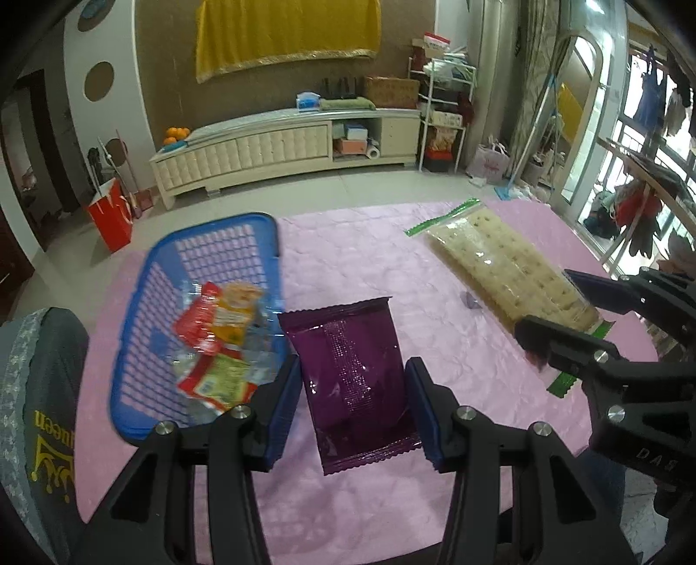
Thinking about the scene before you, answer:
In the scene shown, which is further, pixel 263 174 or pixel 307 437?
pixel 263 174

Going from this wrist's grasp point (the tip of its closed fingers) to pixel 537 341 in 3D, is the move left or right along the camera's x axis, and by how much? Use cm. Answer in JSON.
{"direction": "right", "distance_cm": 8.4}

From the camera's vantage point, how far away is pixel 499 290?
0.124m

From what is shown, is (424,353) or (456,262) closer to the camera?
(456,262)

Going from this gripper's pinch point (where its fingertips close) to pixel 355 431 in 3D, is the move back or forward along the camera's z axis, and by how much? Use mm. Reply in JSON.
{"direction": "back", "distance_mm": 27}

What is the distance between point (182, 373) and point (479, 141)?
1.972 metres

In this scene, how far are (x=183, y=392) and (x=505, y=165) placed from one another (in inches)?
79.99

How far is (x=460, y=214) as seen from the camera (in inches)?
6.29

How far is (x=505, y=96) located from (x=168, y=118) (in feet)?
7.516

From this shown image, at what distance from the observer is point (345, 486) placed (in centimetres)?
21.5

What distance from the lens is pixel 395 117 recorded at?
134.7 cm

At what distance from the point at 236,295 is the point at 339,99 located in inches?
59.72

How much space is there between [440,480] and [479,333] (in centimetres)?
20.4

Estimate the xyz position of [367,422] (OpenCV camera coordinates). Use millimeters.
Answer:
(6, 56, 105)

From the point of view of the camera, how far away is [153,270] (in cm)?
25.9

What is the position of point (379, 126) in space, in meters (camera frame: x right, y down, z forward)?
(0.168, -0.999, 1.389)

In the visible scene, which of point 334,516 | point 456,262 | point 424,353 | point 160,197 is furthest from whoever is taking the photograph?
point 160,197

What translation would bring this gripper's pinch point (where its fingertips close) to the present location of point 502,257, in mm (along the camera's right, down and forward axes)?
(86, -55, 5)

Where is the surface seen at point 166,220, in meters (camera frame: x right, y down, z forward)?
(-1.111, -0.425, 1.274)

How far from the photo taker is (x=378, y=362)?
0.114 metres

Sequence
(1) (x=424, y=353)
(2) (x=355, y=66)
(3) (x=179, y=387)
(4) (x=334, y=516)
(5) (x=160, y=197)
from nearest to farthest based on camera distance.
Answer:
(4) (x=334, y=516) < (3) (x=179, y=387) < (1) (x=424, y=353) < (2) (x=355, y=66) < (5) (x=160, y=197)

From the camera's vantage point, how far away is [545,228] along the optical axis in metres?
0.526

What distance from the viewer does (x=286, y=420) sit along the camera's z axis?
0.084 meters

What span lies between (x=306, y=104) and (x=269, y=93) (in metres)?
0.357

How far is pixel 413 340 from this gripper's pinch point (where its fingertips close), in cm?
21.9

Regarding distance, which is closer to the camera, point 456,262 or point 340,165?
point 456,262

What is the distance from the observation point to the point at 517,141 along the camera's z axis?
1.424 m
